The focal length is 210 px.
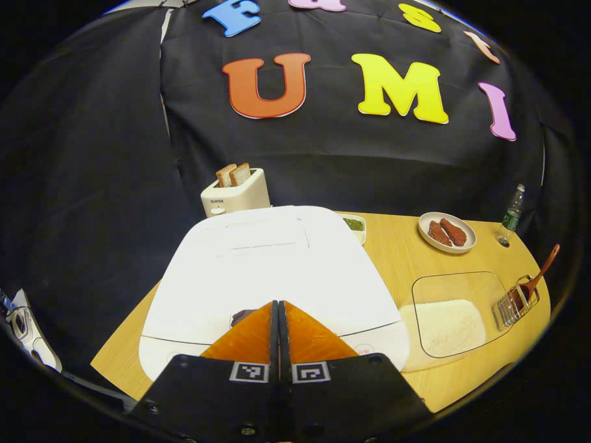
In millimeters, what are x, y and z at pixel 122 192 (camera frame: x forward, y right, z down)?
(539, -615, -121)

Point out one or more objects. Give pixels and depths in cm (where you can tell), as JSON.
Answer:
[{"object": "white rice cooker", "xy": [266, 269]}, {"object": "bench", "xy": [389, 263], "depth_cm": 45.7}, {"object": "chopstick holder", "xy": [509, 306]}, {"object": "button", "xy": [242, 317]}]

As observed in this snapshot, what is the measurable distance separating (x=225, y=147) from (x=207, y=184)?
20.6cm

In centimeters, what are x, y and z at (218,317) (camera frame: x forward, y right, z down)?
(15.3, -6.7, 9.6)

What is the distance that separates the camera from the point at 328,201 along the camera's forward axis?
2.587 ft

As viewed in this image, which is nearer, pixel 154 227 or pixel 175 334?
pixel 175 334

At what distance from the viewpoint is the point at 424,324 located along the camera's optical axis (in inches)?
10.74

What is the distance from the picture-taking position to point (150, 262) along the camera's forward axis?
2.286 ft

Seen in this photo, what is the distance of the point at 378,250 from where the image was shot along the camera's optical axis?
508 millimetres

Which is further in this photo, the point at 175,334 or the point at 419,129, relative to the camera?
the point at 419,129

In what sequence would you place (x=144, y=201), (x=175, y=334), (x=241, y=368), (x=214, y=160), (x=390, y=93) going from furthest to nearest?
(x=214, y=160)
(x=144, y=201)
(x=390, y=93)
(x=175, y=334)
(x=241, y=368)

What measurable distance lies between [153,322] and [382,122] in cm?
81.9

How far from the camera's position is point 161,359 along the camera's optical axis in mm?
101

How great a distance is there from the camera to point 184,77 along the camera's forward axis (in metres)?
0.53

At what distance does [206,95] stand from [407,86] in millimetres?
755

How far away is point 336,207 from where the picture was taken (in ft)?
2.61

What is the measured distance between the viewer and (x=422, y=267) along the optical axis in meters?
0.43
